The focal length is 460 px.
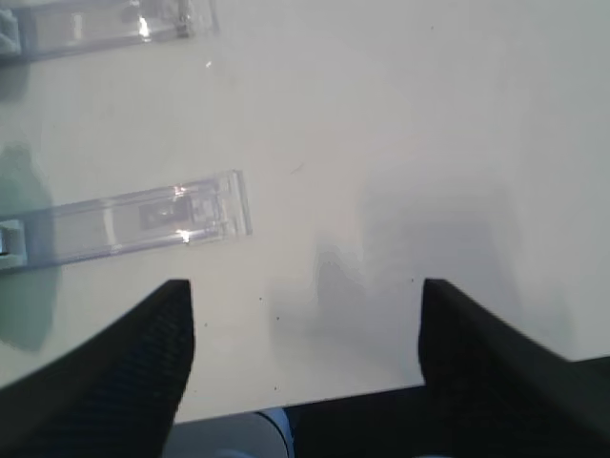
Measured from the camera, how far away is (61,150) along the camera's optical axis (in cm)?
28.2

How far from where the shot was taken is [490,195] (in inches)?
10.94

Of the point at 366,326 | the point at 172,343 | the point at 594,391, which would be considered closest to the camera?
the point at 594,391

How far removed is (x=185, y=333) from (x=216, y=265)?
162 millimetres

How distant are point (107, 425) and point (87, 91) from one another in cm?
25.9

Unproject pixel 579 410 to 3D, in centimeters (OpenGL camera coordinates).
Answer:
(3.7, -2.6, -6.3)

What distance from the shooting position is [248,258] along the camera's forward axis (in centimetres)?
27.5

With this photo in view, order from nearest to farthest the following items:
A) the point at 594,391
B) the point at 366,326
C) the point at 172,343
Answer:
the point at 594,391 < the point at 172,343 < the point at 366,326

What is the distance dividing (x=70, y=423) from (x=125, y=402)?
0.064ft

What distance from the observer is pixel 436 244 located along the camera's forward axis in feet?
0.903

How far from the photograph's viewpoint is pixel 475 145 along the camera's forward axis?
0.281 meters

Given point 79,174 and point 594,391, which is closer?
point 594,391

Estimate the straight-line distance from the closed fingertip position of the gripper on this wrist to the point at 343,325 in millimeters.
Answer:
154

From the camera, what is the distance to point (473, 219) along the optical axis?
277 millimetres

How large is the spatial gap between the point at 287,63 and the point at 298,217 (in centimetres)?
9.5

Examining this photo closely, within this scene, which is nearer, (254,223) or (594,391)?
(594,391)

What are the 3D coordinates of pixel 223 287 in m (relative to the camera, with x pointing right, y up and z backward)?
(-0.049, -0.043, -0.273)

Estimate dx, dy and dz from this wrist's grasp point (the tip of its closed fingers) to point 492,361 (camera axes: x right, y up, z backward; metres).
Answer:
(0.033, 0.000, 0.041)

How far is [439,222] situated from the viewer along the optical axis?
0.277 metres

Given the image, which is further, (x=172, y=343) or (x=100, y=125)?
(x=100, y=125)

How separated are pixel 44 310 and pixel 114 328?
0.707 ft

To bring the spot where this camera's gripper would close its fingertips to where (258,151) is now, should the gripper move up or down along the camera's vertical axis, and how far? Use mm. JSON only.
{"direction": "up", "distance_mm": 63}

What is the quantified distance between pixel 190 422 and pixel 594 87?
1.011 feet

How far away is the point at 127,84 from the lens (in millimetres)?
286

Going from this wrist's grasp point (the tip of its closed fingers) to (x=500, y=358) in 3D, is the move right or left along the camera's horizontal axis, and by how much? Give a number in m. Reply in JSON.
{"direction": "right", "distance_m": 0.034}

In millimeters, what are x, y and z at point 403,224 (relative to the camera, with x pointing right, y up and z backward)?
(57, -6, -277)

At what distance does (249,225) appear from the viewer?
27.7 cm
